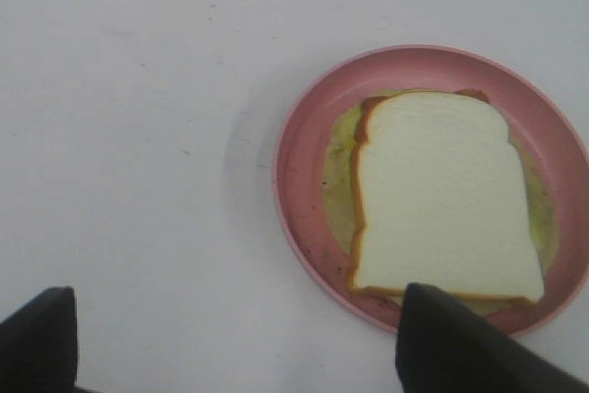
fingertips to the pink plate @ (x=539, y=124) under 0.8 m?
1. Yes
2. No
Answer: 1
